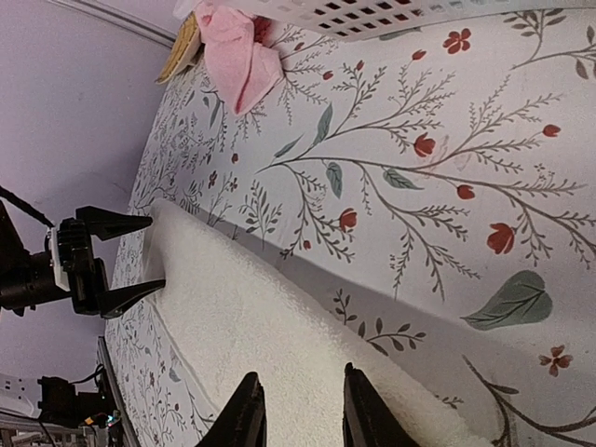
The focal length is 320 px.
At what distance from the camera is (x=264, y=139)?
0.24 meters

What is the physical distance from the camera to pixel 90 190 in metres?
0.59

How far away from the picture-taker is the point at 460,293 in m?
0.11

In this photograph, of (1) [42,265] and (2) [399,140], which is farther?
(1) [42,265]

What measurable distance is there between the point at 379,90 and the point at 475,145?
2.68 inches

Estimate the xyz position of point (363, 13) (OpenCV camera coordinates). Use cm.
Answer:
(3.2, -10.4, 13.3)

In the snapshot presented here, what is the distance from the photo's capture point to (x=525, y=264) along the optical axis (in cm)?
9.3

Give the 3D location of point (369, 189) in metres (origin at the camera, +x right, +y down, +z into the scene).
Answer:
(0.034, -0.016, 0.154)

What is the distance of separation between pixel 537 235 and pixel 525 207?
0.038 feet

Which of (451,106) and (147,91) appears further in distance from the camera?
(147,91)

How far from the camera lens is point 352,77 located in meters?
0.18

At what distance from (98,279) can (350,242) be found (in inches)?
11.70

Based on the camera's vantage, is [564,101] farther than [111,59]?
No

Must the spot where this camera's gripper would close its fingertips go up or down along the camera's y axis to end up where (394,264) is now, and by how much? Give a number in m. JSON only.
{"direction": "up", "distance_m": 0.033}

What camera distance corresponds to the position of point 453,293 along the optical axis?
0.367 feet

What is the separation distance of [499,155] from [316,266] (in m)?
0.11

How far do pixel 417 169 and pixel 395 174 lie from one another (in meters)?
0.01

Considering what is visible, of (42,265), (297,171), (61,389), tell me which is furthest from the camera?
(61,389)

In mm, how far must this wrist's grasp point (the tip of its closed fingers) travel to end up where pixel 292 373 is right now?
67

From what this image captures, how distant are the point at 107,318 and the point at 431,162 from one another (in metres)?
0.33

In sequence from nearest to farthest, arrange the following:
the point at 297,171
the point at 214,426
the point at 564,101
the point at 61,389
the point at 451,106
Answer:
the point at 214,426 → the point at 564,101 → the point at 451,106 → the point at 297,171 → the point at 61,389

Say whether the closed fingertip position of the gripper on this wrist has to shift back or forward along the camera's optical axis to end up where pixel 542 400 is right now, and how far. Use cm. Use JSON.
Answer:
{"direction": "back", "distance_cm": 1.9}

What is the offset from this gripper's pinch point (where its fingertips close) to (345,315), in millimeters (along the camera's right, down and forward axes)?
(21, -7, 55)

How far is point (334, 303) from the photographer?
155 millimetres

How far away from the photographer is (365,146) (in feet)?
0.53

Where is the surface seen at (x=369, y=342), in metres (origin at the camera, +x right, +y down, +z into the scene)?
(0.031, 0.055, 0.135)

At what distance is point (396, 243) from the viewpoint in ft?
0.45
